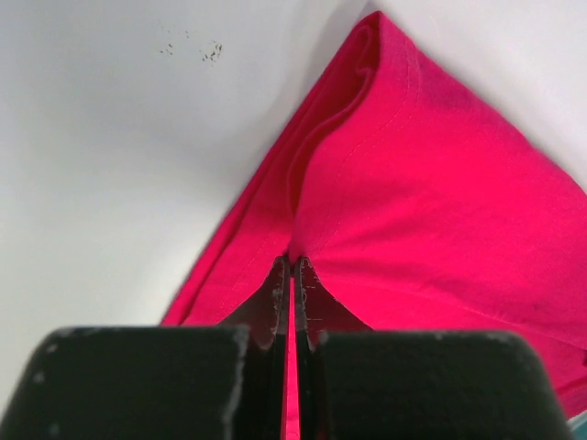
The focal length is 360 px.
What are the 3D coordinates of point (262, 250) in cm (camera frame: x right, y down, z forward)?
(-1.7, 1.5, 17.7)

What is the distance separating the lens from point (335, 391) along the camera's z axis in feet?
0.102

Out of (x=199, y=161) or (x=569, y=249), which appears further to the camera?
(x=569, y=249)

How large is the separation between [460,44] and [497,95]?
0.121 feet

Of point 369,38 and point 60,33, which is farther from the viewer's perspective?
point 369,38

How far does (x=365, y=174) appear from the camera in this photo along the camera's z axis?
16.8 centimetres

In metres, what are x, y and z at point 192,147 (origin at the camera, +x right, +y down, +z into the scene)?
(-0.041, -0.029, 0.142)

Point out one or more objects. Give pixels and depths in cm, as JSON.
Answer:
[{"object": "cloth", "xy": [431, 203], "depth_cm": 19.3}]

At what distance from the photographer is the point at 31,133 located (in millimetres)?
122

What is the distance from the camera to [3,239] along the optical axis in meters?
0.141

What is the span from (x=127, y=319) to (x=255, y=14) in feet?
0.509

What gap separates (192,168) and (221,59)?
0.044 meters

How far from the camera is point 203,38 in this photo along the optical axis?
121 millimetres

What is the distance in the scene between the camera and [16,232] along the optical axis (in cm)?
14.0

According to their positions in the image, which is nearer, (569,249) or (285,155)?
(285,155)

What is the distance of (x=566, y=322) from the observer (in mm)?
318

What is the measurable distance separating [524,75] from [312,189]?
4.54 inches

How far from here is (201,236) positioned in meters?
0.167
